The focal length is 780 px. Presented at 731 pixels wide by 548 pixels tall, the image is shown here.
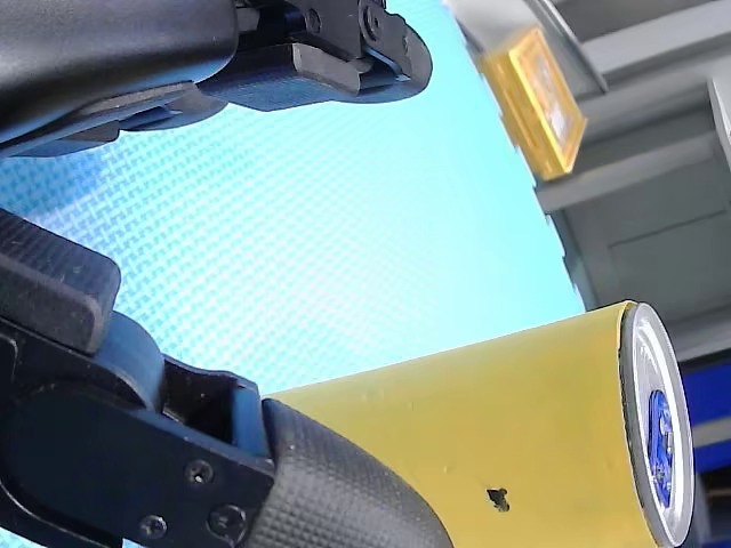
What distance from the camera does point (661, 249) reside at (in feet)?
7.71

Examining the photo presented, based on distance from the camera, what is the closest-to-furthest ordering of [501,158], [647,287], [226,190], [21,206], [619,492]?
1. [619,492]
2. [21,206]
3. [226,190]
4. [501,158]
5. [647,287]

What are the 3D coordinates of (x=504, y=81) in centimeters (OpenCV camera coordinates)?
(40.6, -48.9, 152.1)

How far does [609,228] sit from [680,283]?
12.75 inches

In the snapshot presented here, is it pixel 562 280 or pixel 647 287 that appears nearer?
pixel 562 280

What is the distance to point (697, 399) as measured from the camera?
2.49 metres

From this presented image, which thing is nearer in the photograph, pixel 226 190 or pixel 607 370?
pixel 607 370

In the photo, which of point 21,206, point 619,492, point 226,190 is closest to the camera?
point 619,492

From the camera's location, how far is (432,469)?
14.3 cm

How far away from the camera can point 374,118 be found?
36.5 cm

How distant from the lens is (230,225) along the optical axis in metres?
0.26

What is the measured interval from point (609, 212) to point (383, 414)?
2.47 m

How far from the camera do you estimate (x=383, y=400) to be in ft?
0.52

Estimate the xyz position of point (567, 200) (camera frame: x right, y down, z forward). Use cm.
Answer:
(57.7, -25.5, 165.1)

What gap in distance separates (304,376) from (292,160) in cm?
8.8

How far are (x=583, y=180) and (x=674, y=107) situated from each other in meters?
0.78

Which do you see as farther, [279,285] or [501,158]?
[501,158]

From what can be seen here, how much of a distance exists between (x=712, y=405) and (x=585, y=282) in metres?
0.71

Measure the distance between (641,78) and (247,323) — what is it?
92.88 inches

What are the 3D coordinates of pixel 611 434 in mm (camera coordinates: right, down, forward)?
(52, 21, 124)

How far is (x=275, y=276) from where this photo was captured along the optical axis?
27.5 cm

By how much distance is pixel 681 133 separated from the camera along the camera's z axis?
2.08 metres

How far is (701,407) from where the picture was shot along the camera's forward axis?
8.191 feet
